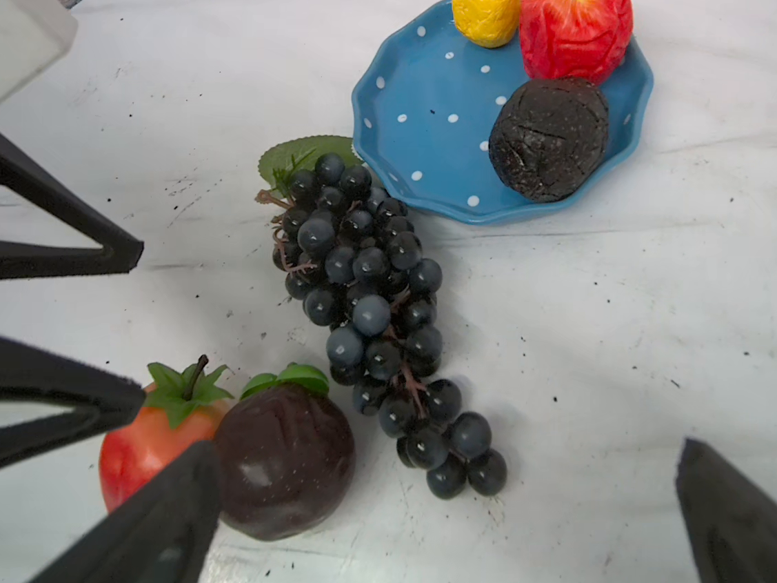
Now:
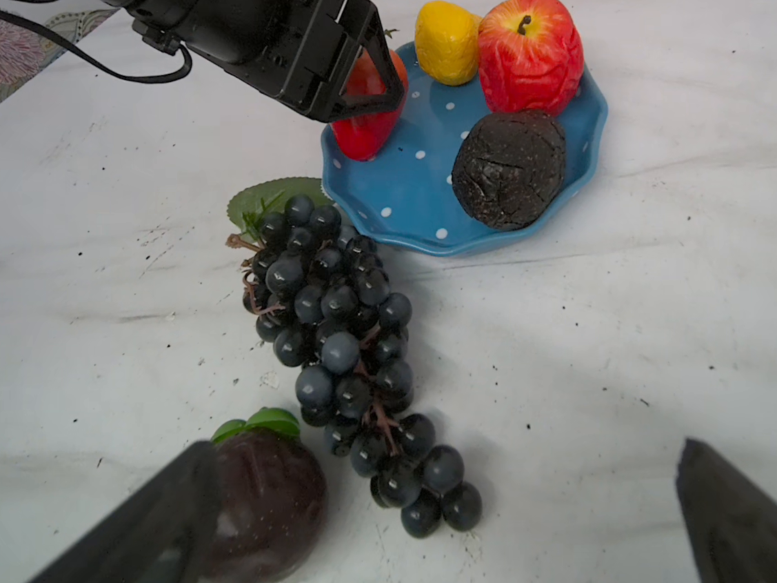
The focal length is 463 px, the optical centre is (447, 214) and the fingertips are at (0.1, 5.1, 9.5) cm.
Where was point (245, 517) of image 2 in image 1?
[278, 469]
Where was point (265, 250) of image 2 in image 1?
[294, 207]
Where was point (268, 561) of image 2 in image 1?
[299, 511]
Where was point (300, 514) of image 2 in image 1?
[330, 469]
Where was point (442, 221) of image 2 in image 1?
[474, 188]
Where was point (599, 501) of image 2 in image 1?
[624, 477]
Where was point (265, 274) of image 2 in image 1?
[297, 233]
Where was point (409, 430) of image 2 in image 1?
[436, 394]
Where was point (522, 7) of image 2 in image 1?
out of view
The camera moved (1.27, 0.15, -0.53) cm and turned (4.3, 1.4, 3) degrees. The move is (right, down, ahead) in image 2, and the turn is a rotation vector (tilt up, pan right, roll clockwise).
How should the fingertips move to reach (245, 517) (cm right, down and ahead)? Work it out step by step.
Same point in image 1: (278, 469)
Lens distortion: small
Corrected for the turn = (278, 469) rotated by (-4.3, -1.4, -3) degrees = (272, 528)
Disparity in x = 272 - 245 = 27 px
Pixels from centre = 272 - 447 = -175 px
Depth = (focal length × move right - pixels from centre × move ahead) / disparity = (463 × 1.27 - (-175) × (-0.53)) / 27 = (588.01 - 92.75) / 27 = 495.26 / 27 = 18.3 cm
Right of the camera ≈ -8.0 cm
Down from the camera ≈ 11.2 cm
From the fingertips = (right, down, depth) - fingertips = (-8.0, 11.2, 18.3) - (0.1, 5.1, 9.5) = (-8.1, 6.1, 8.8) cm
If I closed now, would that point be between the fingertips? no
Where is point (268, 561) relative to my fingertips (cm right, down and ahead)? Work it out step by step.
Same point in image 1: (299, 511)
Lens distortion: small
Corrected for the turn = (299, 511) rotated by (-4.3, -1.4, -3) degrees = (296, 574)
Disparity in x = 296 - 268 = 28 px
Pixels from centre = 296 - 447 = -151 px
Depth = (focal length × move right - pixels from centre × move ahead) / disparity = (463 × 1.27 - (-151) × (-0.53)) / 28 = (588.01 - 80.03) / 28 = 507.98 / 28 = 18.1 cm
Right of the camera ≈ -7.0 cm
Down from the camera ≈ 12.7 cm
From the fingertips = (right, down, depth) - fingertips = (-7.0, 12.7, 18.1) - (0.1, 5.1, 9.5) = (-7.1, 7.6, 8.6) cm
If I closed now, would that point be between the fingertips? no
